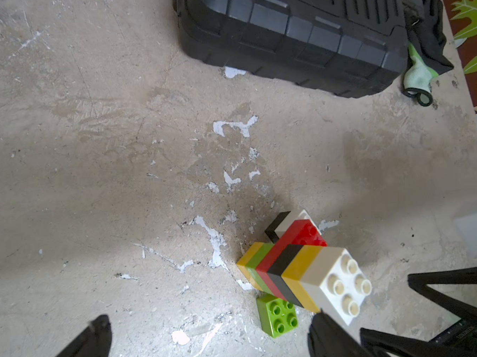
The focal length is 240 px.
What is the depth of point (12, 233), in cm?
18.5
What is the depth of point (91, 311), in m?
0.196
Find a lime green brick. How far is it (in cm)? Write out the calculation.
Location: (278, 317)
Edge pixels: (260, 318), (295, 310)
Span in pixels = √((295 − 260)² + (318 − 310)²) = 36 px
True span ≈ 3.7 cm
Depth = focal length × true span / span in pixels = 240 × 3.7 / 36 = 24.7 cm
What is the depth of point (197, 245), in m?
0.235
